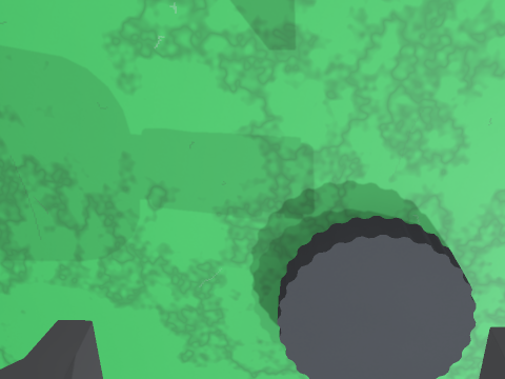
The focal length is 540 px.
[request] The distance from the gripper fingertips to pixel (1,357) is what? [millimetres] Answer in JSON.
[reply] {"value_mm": 130}
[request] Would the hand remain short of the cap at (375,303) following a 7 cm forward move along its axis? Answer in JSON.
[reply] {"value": false}
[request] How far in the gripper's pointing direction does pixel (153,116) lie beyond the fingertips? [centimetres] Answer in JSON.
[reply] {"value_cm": 6.5}
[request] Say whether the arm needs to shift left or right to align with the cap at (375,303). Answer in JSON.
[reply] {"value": "right"}
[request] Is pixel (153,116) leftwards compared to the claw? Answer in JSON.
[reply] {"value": true}
